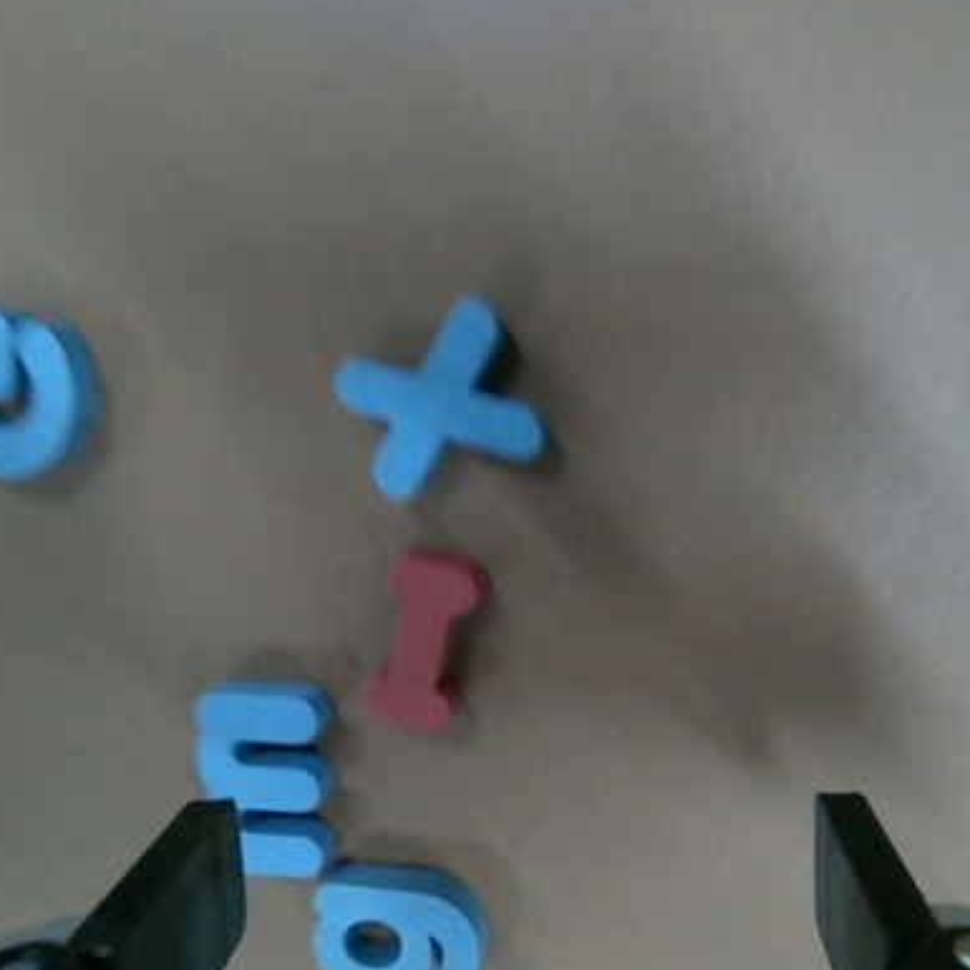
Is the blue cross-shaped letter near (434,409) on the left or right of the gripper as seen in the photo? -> Left
